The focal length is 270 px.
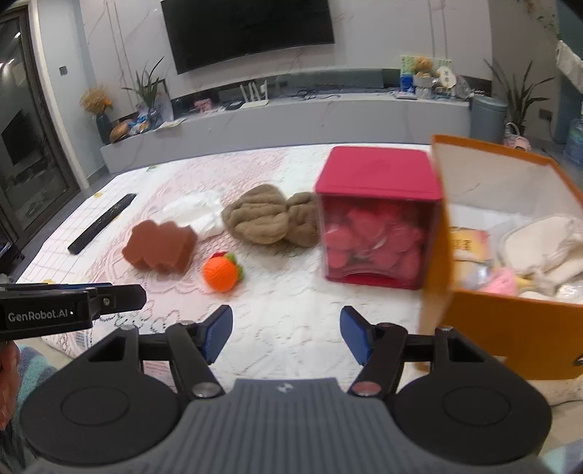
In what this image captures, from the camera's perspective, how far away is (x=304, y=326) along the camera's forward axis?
26.2 cm

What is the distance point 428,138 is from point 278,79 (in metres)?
1.11

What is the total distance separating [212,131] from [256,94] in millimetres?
408

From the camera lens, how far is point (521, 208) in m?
0.31

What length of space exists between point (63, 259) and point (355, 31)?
1.91 metres

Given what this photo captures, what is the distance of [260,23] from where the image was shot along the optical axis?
1.33 metres

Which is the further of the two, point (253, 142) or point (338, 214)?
point (253, 142)

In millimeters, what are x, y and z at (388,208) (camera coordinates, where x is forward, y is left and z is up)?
(233, -89, 33)

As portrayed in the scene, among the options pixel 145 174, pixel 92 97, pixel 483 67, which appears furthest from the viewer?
pixel 92 97

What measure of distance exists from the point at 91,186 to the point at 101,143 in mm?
449

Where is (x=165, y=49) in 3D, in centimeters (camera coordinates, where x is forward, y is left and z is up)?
(155.2, 96.5, 152.4)

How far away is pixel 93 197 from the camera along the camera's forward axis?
663 millimetres

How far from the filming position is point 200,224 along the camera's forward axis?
393 mm

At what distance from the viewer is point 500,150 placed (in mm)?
283

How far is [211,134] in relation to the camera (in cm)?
178.2

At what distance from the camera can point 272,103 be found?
1.64m

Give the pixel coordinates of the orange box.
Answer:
(510, 321)

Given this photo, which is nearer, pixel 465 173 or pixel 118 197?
pixel 465 173
